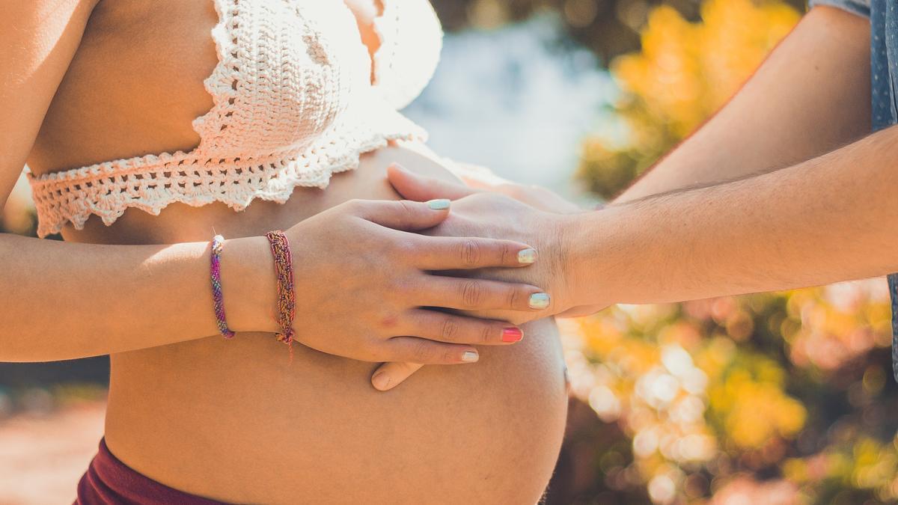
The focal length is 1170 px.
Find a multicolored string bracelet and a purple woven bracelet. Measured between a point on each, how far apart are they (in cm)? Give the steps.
Multicolored string bracelet: at (283, 285), depth ≈ 69.2 cm
Purple woven bracelet: at (218, 285), depth ≈ 68.8 cm
Difference across the image ≈ 3.8 cm
Depth difference = 69.2 - 68.8 = 0.4 cm
Distance = sqrt(difference across the image^2 + depth difference^2) = sqrt(3.8^2 + 0.4^2) = 3.8 cm
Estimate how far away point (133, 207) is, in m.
0.73
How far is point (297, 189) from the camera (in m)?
0.77
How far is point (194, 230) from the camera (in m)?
0.73
